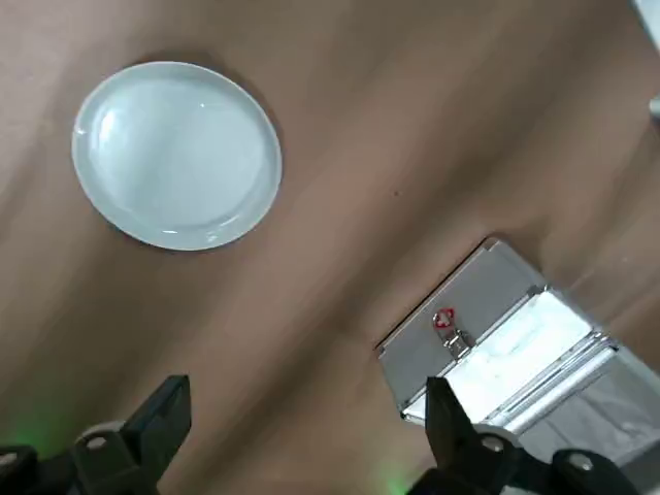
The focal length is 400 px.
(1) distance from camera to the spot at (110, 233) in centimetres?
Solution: Roughly 41.7cm
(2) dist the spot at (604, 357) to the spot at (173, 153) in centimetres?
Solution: Roughly 59.1cm
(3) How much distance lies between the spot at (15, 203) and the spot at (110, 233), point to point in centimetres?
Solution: Roughly 8.4cm
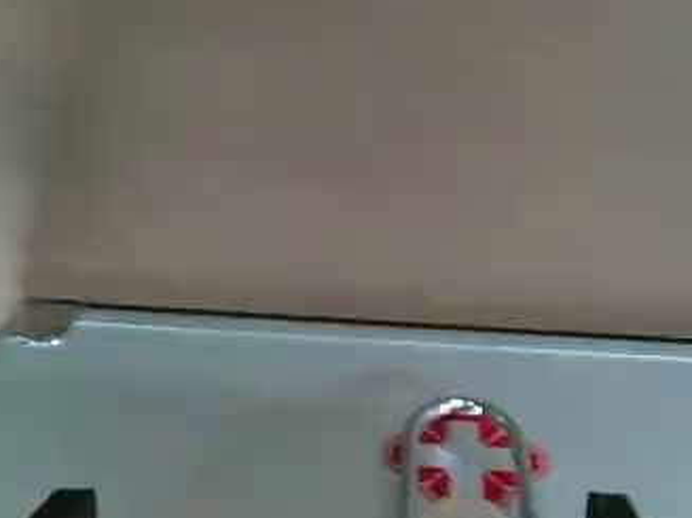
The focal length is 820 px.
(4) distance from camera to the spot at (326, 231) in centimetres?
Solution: Roughly 21.6cm
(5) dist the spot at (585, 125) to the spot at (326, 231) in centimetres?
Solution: Roughly 7.1cm
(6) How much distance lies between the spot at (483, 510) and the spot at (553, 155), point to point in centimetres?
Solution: Roughly 8.8cm
